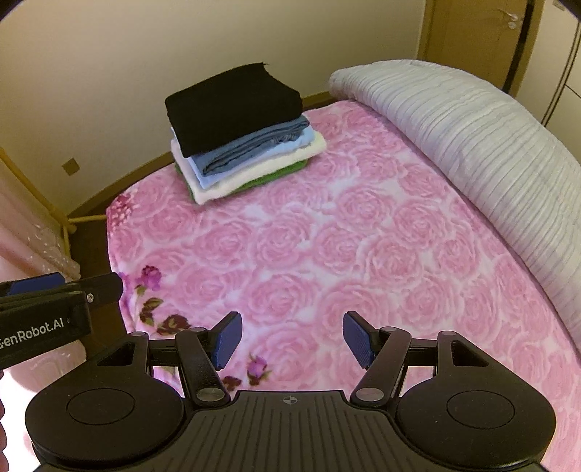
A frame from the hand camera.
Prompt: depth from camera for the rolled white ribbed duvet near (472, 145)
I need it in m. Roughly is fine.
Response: 0.51 metres

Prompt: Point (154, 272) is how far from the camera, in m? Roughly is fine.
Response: 0.52 metres

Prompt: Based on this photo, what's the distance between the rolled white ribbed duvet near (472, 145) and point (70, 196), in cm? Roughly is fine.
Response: 198 centimetres

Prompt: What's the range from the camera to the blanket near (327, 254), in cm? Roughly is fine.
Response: 51 centimetres

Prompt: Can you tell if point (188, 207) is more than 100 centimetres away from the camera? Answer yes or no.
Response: No

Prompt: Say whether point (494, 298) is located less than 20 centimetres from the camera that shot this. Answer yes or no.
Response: No

